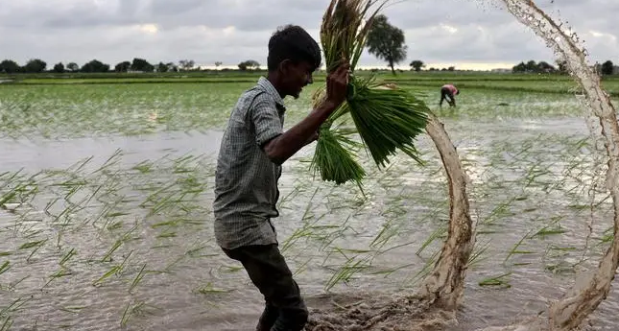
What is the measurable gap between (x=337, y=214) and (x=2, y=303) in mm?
2948

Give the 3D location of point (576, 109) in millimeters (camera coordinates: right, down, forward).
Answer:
(8074, -1685, 18304)

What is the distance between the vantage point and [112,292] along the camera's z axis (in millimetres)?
4053

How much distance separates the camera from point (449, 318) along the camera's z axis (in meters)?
3.43

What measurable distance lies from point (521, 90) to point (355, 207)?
950 inches

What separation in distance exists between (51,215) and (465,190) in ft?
14.1

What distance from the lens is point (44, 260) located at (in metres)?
4.72

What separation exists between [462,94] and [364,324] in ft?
78.4

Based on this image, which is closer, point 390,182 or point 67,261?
point 67,261

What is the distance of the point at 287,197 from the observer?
6.59 m

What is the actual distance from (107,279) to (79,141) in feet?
27.2

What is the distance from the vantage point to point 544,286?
3.90m

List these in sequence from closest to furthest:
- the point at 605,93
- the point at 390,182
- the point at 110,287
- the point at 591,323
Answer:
the point at 605,93, the point at 591,323, the point at 110,287, the point at 390,182

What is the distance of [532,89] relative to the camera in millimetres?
28963

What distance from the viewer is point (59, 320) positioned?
3608mm

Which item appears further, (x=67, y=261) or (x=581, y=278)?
(x=67, y=261)

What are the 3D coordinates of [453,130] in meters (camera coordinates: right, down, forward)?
(2.97, -0.71, 12.61)

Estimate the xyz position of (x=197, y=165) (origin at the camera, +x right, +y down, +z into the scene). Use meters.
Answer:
(-1.54, 0.00, 8.65)

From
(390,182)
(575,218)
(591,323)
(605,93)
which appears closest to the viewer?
(605,93)

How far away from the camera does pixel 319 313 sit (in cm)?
358

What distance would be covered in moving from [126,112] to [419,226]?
1426 centimetres

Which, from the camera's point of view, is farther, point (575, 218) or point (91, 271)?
point (575, 218)

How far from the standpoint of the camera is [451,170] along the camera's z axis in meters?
3.31
